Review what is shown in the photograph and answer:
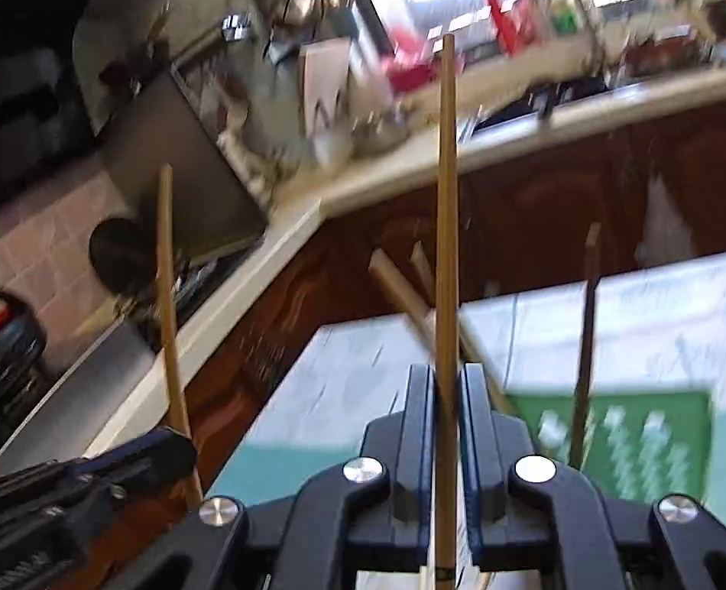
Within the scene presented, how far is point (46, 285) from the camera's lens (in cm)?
96.4

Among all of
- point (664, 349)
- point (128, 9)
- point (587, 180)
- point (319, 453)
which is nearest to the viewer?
point (664, 349)

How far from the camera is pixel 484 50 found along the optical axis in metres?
1.31

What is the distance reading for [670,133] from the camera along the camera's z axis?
0.74 m

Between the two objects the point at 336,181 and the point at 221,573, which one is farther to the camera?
the point at 336,181

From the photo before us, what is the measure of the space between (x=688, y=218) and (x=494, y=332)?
63.0 cm

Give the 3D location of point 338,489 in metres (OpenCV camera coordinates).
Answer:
(-0.005, 0.034, 0.077)

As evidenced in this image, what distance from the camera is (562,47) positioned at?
3.775 ft

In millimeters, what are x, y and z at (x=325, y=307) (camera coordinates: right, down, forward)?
(-85, 29, 1049)

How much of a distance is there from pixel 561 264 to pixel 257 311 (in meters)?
0.66

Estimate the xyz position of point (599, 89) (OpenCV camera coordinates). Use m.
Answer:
(0.527, -0.467, 0.891)

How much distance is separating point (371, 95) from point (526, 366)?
1.14m

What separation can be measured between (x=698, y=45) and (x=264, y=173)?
3.896 ft

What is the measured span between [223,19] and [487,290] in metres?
0.94

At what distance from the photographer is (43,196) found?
0.98 metres

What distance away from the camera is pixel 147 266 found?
1.22 metres

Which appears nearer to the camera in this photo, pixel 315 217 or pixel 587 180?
pixel 587 180

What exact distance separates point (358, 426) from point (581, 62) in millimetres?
1194

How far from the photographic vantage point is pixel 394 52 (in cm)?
143.7

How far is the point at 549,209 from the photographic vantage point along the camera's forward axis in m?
0.93

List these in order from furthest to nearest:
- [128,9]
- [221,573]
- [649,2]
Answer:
[128,9] → [649,2] → [221,573]

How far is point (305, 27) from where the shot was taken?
115.2cm

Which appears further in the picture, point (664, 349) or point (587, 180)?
point (587, 180)
